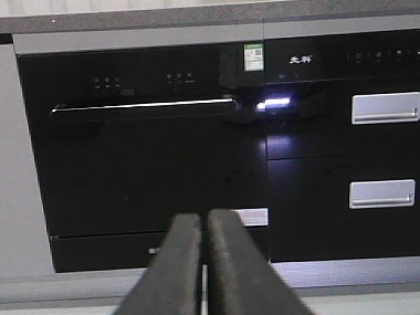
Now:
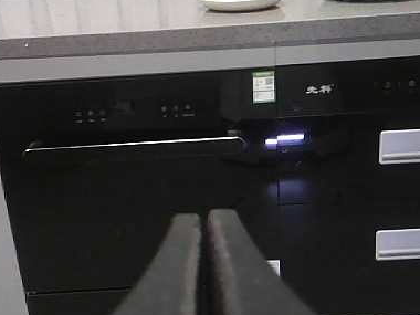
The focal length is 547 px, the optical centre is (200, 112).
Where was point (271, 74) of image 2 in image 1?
[260, 46]
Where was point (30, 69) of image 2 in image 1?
[56, 41]
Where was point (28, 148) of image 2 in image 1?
[54, 109]
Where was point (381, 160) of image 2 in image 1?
[354, 121]
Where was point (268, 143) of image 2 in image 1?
[259, 106]
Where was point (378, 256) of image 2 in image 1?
[352, 205]
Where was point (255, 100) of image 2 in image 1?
[247, 68]
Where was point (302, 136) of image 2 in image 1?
[288, 100]
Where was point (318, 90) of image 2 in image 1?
[300, 60]
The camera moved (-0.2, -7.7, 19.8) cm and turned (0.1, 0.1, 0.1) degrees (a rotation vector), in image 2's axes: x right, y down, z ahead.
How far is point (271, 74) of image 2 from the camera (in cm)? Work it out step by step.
In image 1: (260, 46)
Lens distortion: small
With the camera's turn undone = (260, 46) rotated by (-0.1, -0.1, -0.1) degrees = (259, 47)
Disparity in y = 47 - 74 = -27 px
Pixels from centre = 47 - 112 = -65 px
Depth = (focal length × move down - pixels from centre × move ahead) / disparity = (547 × (-7.7) - (-65) × 19.8) / (-27) = (-4211.9 - (-1287)) / (-27) = -2924.9 / (-27) = 108.3 cm
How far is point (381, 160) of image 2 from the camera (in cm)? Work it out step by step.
In image 1: (354, 121)
Lens distortion: small
With the camera's turn undone = (354, 121) rotated by (-0.1, -0.1, -0.1) degrees = (353, 122)
Disparity in y = 122 - 160 = -38 px
Pixels from centre = 122 - 112 = 10 px
Depth = (focal length × move down - pixels from centre × move ahead) / disparity = (547 × (-7.7) - 10 × 19.8) / (-38) = (-4211.9 - 198) / (-38) = -4409.9 / (-38) = 116.0 cm
